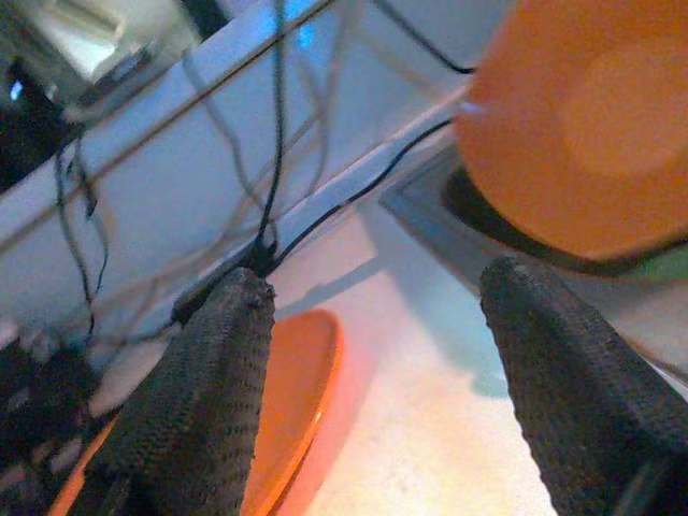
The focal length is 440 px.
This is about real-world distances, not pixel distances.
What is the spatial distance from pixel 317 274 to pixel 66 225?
1.056ft

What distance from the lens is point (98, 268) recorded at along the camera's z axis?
52.7 cm

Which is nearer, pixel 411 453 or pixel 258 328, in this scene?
pixel 258 328

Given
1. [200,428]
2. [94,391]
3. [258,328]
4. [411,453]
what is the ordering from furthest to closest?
[94,391] → [411,453] → [258,328] → [200,428]

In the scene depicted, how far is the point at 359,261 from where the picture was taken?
1.234ft

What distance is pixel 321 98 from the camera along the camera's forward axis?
0.500 metres

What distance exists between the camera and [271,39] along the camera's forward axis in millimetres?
459

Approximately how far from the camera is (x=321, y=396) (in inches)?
8.91

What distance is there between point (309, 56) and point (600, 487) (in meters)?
0.498

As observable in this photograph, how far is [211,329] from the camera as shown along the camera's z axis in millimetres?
75

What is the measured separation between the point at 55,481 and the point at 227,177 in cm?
33.2

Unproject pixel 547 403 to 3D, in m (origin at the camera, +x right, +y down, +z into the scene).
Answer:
(0.034, 0.024, 0.072)

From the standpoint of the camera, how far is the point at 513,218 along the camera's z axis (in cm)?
30.7

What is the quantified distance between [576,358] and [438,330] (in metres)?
0.166

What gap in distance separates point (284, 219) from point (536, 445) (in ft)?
1.579

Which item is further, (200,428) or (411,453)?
(411,453)

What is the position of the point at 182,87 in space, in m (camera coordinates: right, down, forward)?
(-0.180, -0.187, 0.465)

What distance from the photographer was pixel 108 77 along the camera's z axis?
0.423m

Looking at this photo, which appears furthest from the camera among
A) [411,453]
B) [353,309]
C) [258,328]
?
[353,309]

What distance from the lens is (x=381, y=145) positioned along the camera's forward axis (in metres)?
0.532

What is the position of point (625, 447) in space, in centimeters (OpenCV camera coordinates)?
(3.6, 2.5, 5.6)

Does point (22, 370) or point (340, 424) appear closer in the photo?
point (340, 424)
